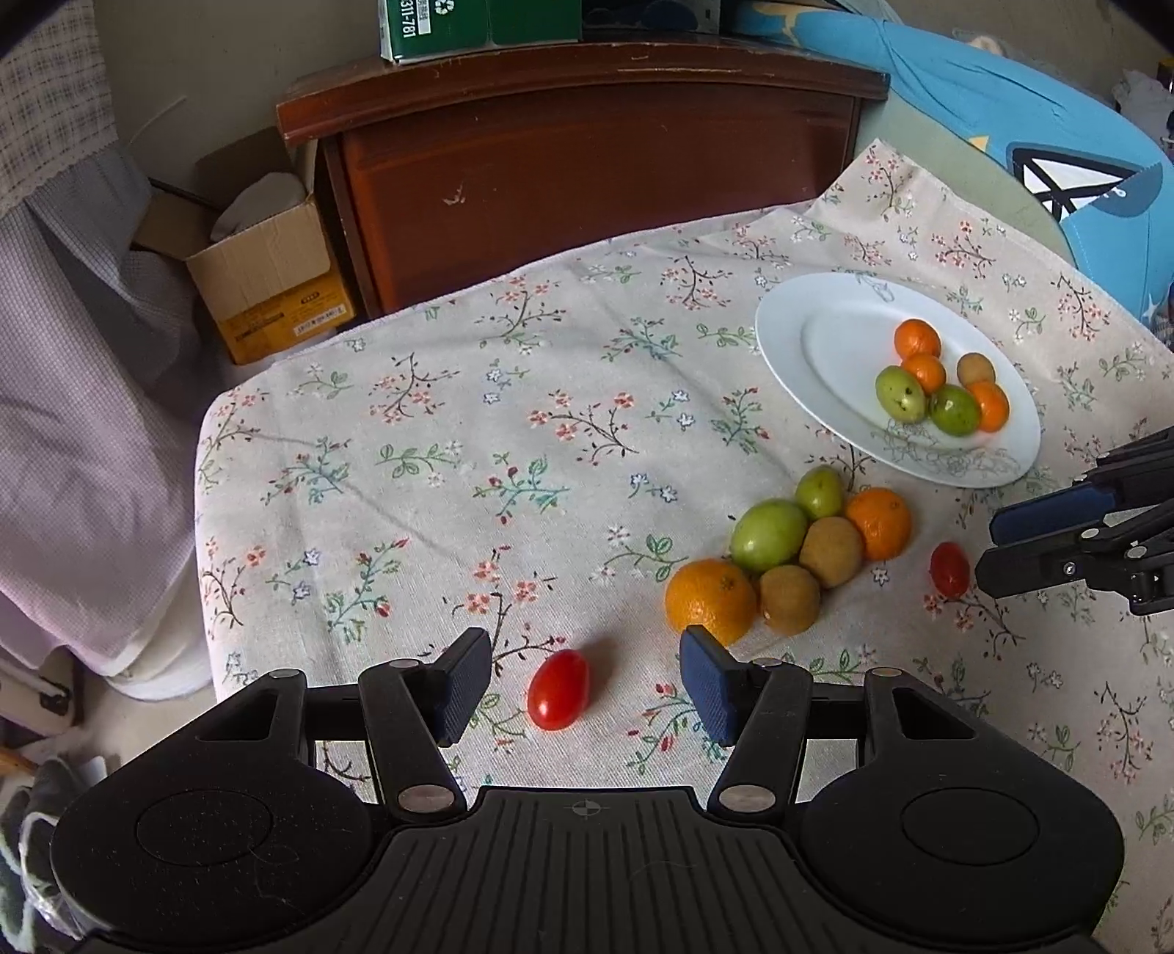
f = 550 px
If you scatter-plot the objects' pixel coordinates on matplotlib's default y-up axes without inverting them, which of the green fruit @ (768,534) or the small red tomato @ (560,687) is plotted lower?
the green fruit
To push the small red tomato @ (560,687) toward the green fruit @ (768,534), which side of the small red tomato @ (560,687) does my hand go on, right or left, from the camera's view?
left
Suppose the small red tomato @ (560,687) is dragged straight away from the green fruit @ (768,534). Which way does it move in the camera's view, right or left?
left
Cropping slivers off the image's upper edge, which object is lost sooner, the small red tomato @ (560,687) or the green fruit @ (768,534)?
the green fruit
